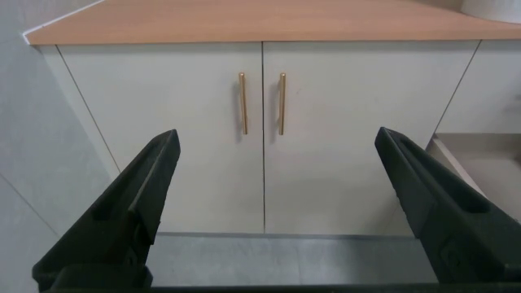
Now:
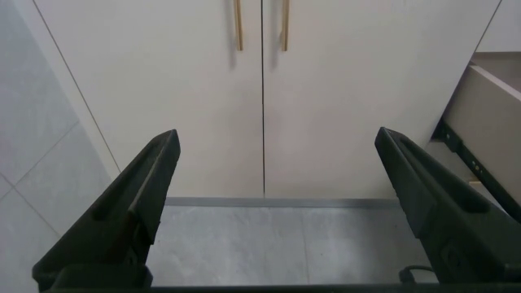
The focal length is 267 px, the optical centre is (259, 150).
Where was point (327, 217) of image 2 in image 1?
[320, 247]
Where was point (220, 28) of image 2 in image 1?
[229, 115]
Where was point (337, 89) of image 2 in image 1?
[325, 156]
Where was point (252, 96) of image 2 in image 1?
[255, 161]
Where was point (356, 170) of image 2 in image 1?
[344, 213]
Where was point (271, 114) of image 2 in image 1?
[270, 173]
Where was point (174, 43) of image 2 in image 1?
[191, 125]
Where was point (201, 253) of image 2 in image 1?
[210, 281]
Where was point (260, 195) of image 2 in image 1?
[261, 230]
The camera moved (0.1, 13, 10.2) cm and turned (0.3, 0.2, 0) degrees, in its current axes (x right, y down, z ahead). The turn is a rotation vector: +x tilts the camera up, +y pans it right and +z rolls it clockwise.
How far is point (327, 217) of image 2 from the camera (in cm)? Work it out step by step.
Same point in image 1: (320, 247)
Lens distortion: small
Without the rotation = (320, 247) rotated by (-0.3, -0.2, 0) degrees = (319, 249)
Parallax in y = 249 - 217 = 32 px
Pixels from centre = 249 - 150 = 99 px
Depth = (focal length * move down - pixels from centre * move ahead) / parallax = (267 * 13 - 99 * 10.2) / 32 = (3471 - 1009.8) / 32 = 2461.2 / 32 = 76.9 cm
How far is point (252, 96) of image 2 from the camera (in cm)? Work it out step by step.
Same point in image 1: (255, 161)
Lens distortion: small
Without the rotation = (255, 161) rotated by (-0.3, -0.2, 0) degrees = (254, 162)
Parallax in y = 162 - 96 = 66 px
Pixels from centre = 162 - 150 = 12 px
Depth = (focal length * move down - pixels from centre * move ahead) / parallax = (267 * 13 - 12 * 10.2) / 66 = (3471 - 122.4) / 66 = 3348.6 / 66 = 50.7 cm
